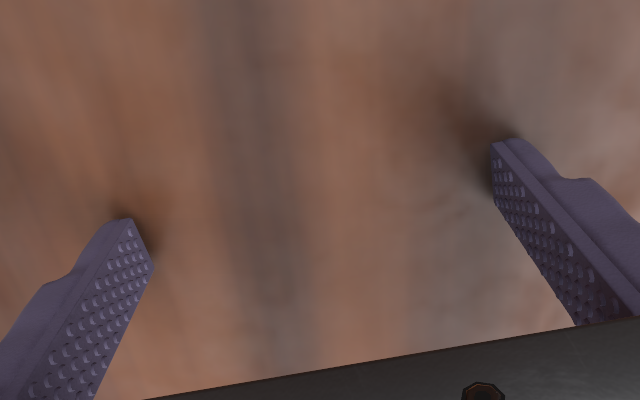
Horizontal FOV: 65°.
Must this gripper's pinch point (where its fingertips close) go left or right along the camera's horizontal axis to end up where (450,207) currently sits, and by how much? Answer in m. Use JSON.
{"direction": "right", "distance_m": 0.043}

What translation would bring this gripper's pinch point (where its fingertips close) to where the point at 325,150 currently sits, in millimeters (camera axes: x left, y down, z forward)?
(-4, -17, -8)

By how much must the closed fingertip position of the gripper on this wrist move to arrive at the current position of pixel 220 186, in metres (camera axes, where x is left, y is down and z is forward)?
(0.027, -0.007, -0.002)

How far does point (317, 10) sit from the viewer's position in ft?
0.410

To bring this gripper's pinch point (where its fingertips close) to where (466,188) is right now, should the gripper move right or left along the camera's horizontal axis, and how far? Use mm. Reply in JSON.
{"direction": "right", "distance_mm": 46}

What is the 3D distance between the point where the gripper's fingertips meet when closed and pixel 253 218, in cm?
1.9

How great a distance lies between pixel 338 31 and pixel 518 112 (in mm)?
55

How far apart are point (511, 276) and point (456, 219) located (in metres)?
0.031

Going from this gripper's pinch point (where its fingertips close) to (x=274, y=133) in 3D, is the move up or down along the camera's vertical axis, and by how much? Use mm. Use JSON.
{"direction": "up", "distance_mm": 22}

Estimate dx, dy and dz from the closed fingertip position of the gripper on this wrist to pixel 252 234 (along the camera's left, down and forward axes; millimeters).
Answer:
(19, 8, 7)

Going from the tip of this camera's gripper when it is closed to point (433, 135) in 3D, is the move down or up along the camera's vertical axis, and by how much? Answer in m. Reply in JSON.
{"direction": "up", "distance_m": 0.021}

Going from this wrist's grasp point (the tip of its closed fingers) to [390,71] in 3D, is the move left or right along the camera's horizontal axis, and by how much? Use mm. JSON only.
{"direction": "right", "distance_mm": 21}

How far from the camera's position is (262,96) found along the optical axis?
13.6 cm

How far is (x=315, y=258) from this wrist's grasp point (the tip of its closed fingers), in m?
0.020

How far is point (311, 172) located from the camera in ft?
0.486

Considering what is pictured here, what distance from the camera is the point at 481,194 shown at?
0.498 feet

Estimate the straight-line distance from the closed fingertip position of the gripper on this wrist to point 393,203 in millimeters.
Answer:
25

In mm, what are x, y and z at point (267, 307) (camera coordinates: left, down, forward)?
(18, 38, 175)

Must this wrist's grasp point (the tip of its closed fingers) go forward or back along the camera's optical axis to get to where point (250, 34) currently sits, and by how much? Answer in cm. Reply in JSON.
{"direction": "back", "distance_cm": 2.5}
